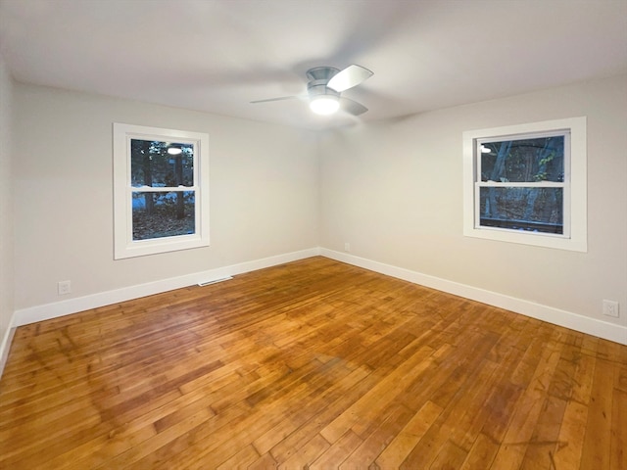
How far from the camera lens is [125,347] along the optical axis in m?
2.55

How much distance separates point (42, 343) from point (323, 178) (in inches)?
172

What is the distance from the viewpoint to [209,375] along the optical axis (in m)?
2.18

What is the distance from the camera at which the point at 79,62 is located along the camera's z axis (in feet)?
7.88

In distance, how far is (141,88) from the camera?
301 cm

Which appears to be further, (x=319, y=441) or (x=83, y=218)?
(x=83, y=218)

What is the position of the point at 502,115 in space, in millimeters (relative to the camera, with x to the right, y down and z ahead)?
(2051, -1305, 3244)

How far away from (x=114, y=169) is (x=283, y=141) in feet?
8.29

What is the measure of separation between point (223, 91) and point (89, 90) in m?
1.36

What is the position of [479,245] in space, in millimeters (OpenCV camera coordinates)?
(1980, 123, 3557)

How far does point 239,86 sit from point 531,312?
3.82 meters

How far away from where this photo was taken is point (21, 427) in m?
1.70

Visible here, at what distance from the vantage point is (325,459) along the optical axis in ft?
4.97

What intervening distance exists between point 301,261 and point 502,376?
3.54 meters

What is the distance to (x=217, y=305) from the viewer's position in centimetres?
344

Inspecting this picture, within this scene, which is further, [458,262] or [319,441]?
[458,262]

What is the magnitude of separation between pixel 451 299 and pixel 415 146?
6.70 ft

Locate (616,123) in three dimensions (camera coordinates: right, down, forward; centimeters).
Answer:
(262, -96, 258)

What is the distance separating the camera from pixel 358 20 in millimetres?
1795

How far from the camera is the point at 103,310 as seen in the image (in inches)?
129

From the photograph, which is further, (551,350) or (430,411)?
(551,350)

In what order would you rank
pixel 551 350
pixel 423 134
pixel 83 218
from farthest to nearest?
1. pixel 423 134
2. pixel 83 218
3. pixel 551 350

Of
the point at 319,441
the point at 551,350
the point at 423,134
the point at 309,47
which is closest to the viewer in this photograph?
the point at 319,441
